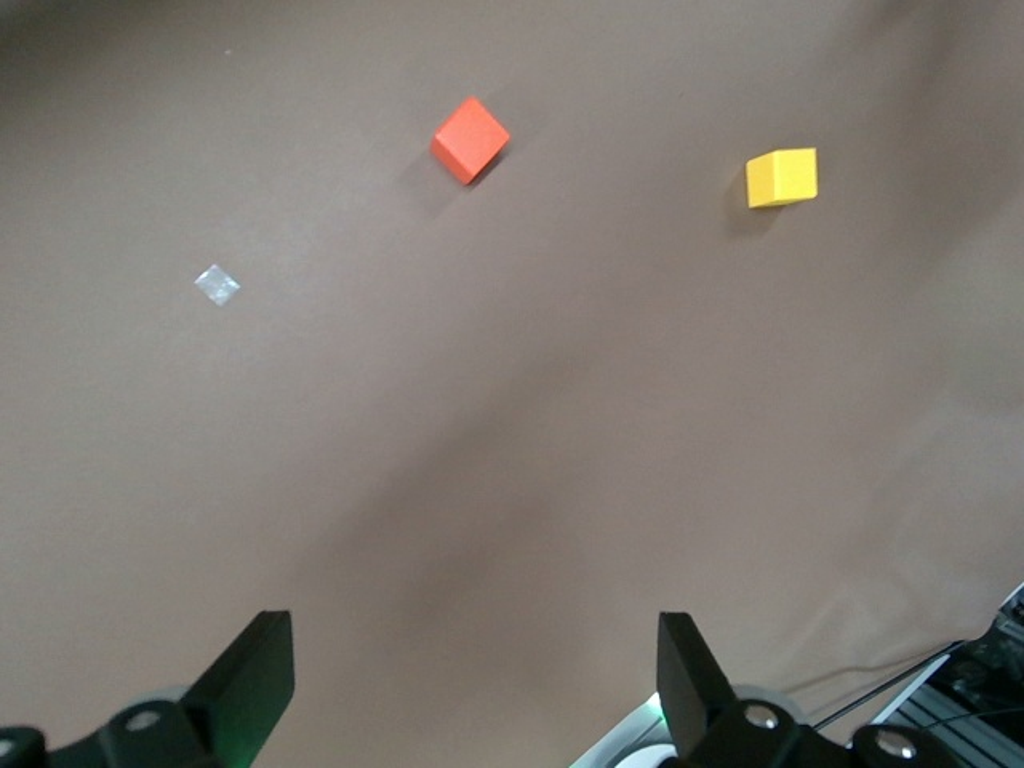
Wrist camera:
Question: Would a 4 inches slot accommodate the orange block widthwise?
A. Yes B. No
Answer: A. Yes

Question: So how far away from us is the orange block in this picture?
A. 12.1 inches B. 21.3 inches C. 6.9 inches D. 37.3 inches
Answer: B. 21.3 inches

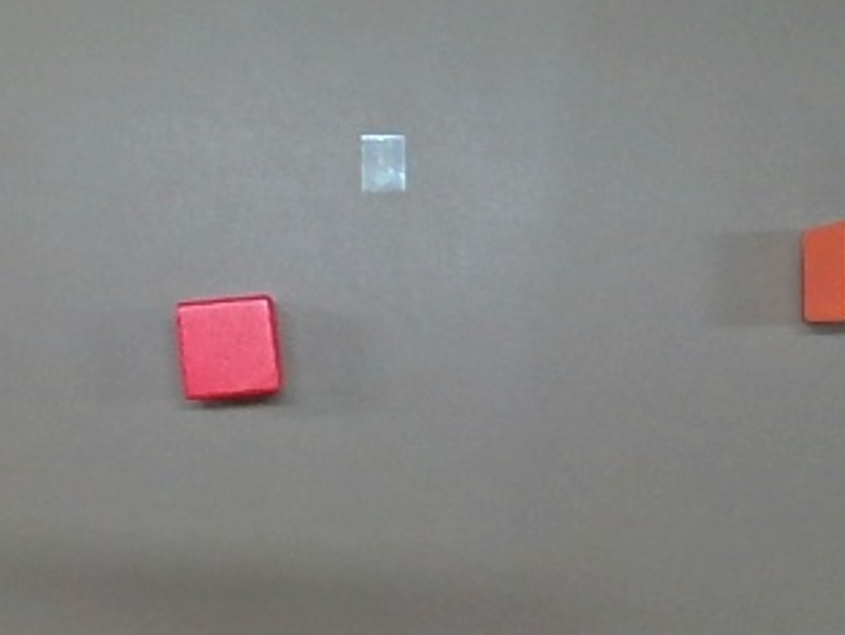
Question: Would a 5 inches slot accommodate the red block near (230,344) widthwise?
A. Yes B. No
Answer: A. Yes

Question: So how far away from us is the red block near (230,344) in this picture?
A. 20.6 inches B. 41.2 inches C. 29.2 inches
Answer: A. 20.6 inches

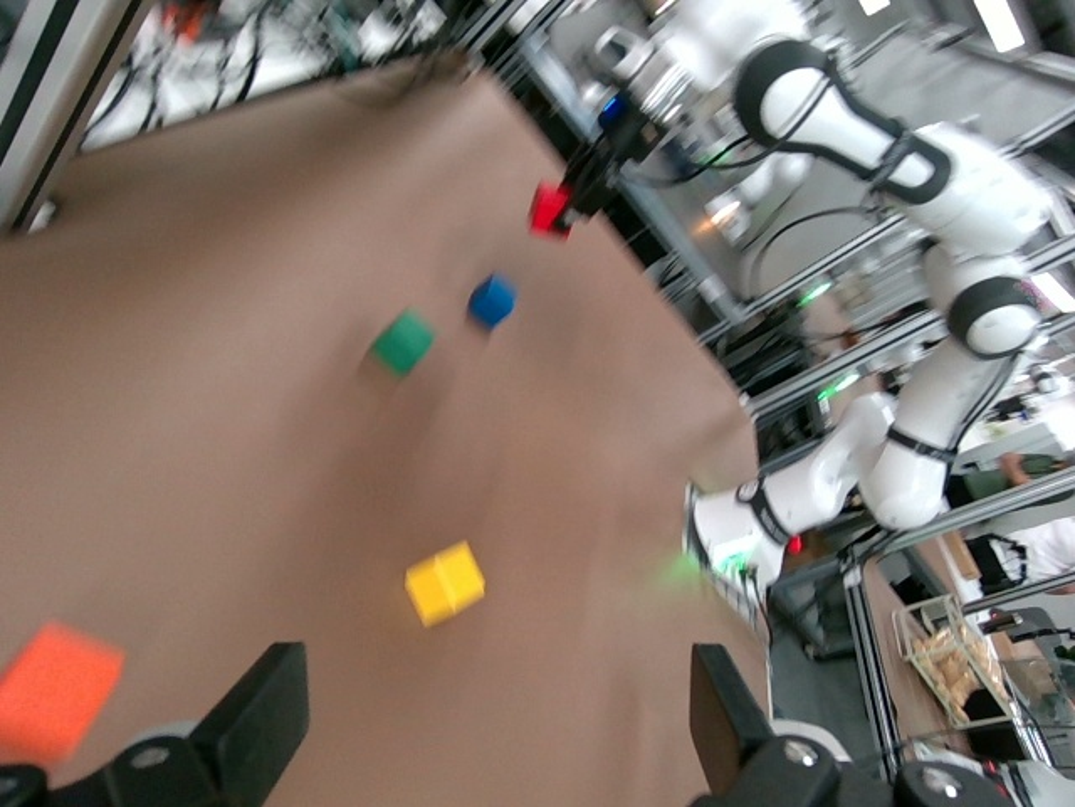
Question: Would a 1 inch slot accommodate the yellow cube widthwise?
A. No B. Yes
Answer: A. No

Question: So how far away from us is the orange block in this picture?
A. 27.0 inches B. 14.6 inches
Answer: B. 14.6 inches

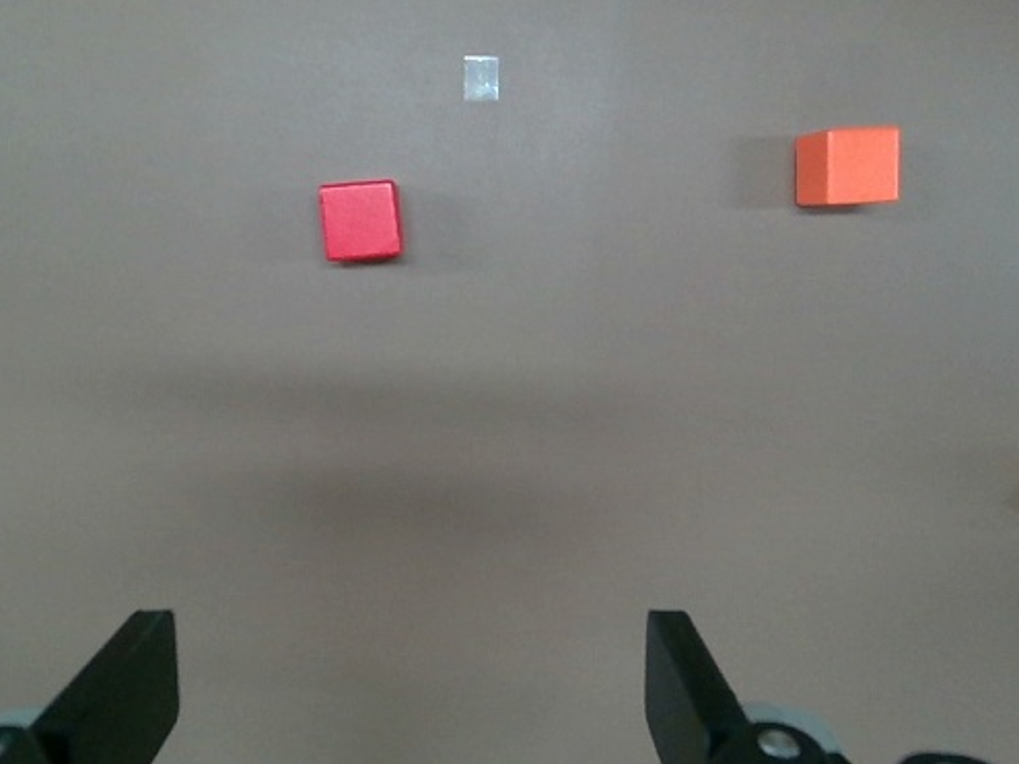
Question: So how far away from us is the red block near (359,211) in this picture?
A. 70.9 inches B. 37.8 inches C. 20.2 inches
Answer: C. 20.2 inches

